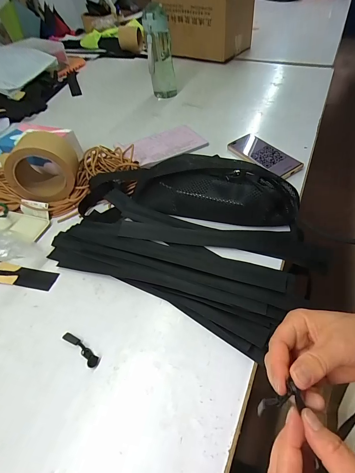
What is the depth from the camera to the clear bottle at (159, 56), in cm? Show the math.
Opposite edges: (152, 2), (165, 98)
Actual size across the view ≈ 27.4 cm
Apparent size = sqrt((165 - 152)^2 + (98 - 2)^2) = 97 px
Focal length ≈ 260 px
Depth = focal length * actual size / apparent size = 260 * 27.4 / 97 = 73.4 cm
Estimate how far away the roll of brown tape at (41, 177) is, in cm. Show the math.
Opposite edges: (2, 165), (79, 165)
Actual size across the view ≈ 14.0 cm
Apparent size = 79 - 2 = 77 px
Depth = focal length * actual size / apparent size = 260 * 14.0 / 77 = 47.3 cm
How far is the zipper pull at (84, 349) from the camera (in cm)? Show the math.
Opposite edges: (65, 333), (97, 366)
Actual size across the view ≈ 5.7 cm
Apparent size = sqrt((97 - 65)^2 + (366 - 333)^2) = 46 px
Depth = focal length * actual size / apparent size = 260 * 5.7 / 46 = 32.2 cm
